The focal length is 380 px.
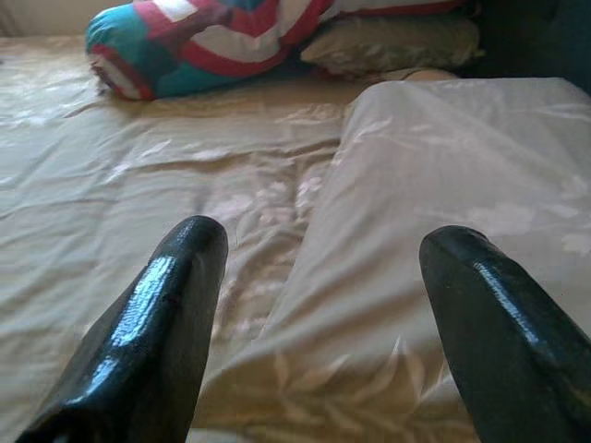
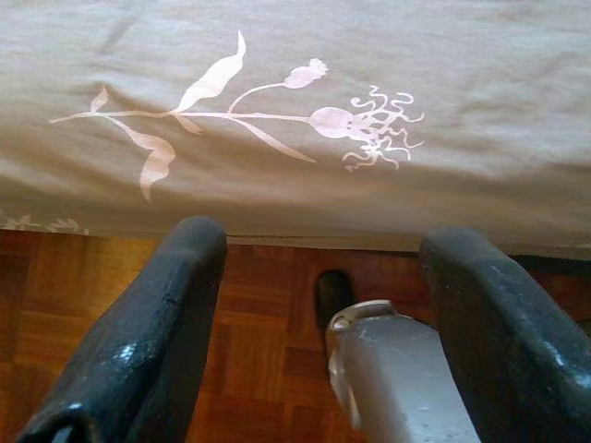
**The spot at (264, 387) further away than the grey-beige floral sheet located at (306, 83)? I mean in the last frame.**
yes

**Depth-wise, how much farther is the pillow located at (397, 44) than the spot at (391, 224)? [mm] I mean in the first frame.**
456

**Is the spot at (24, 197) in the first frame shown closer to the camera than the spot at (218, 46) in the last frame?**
no

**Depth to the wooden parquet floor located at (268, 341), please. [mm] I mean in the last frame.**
700

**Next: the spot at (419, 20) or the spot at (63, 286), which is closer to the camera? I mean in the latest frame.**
spot at (419, 20)

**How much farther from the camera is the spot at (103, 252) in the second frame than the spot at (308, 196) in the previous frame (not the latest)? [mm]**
134

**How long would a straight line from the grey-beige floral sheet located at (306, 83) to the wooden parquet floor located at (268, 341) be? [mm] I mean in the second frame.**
558

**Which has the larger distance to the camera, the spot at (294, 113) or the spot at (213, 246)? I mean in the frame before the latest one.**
spot at (294, 113)

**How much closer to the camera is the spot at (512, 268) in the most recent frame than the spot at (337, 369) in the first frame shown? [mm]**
174

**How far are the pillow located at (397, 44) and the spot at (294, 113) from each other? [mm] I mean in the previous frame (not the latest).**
280

